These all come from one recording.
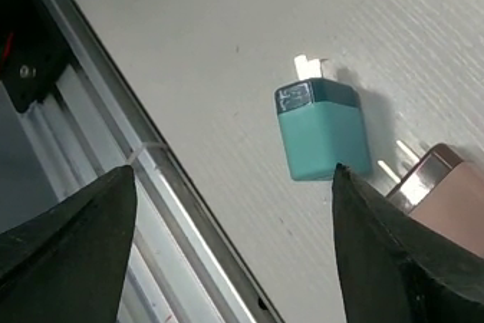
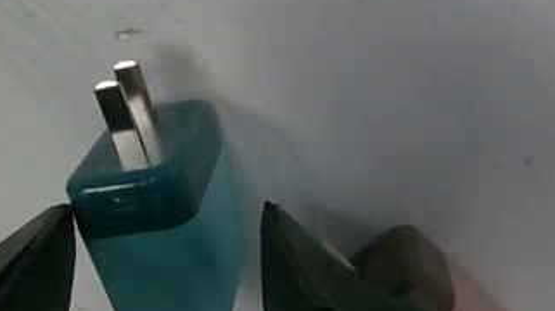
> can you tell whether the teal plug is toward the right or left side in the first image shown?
right
